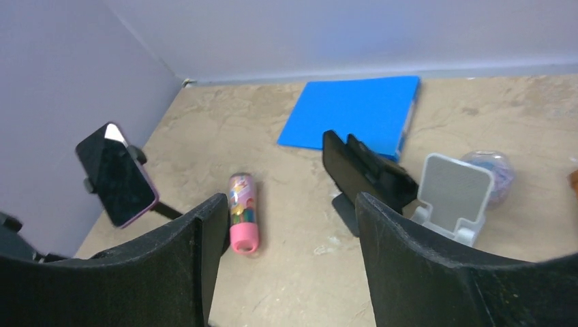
From the spot where the gripper fingertips meet, where is the pink bottle? I want three numbers in millimetres, along the camera axes x right, y down, z forward.
-75, 77, 294
Using a camera-centered coordinate system with x right, y down, z forward, where is the phone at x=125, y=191, in millimetres?
-222, 30, 387
